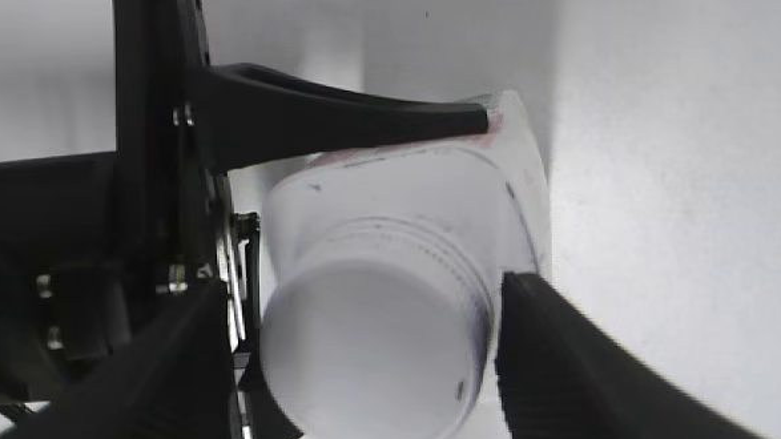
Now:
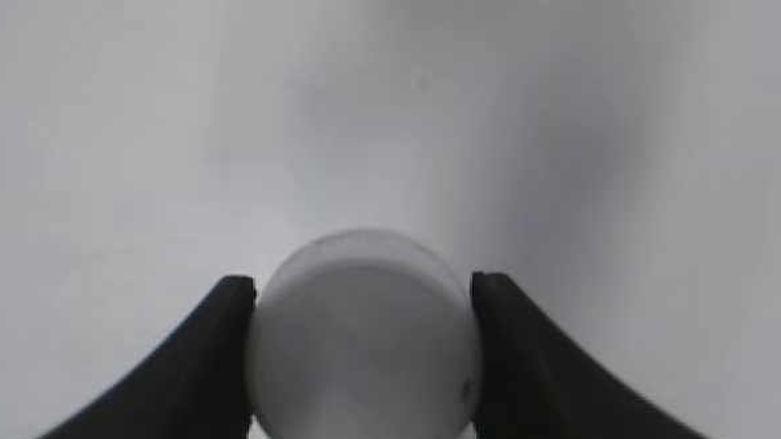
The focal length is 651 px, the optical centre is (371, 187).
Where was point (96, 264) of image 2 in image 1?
out of view
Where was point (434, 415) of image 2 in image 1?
moved
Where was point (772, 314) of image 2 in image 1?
out of view
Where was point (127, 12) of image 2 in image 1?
out of view
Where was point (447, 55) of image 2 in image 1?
out of view
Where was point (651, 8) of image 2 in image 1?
out of view
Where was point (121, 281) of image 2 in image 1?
out of view
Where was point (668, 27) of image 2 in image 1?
out of view
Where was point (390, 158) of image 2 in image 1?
out of view
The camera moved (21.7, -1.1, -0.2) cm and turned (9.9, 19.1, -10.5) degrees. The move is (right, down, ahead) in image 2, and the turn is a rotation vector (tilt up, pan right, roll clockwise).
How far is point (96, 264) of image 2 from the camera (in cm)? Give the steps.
Same point in image 1: out of view, so can't triangulate
Depth ~ 22.4 cm
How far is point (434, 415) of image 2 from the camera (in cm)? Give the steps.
Same point in image 1: it moved, so can't triangulate
Depth ~ 10.2 cm
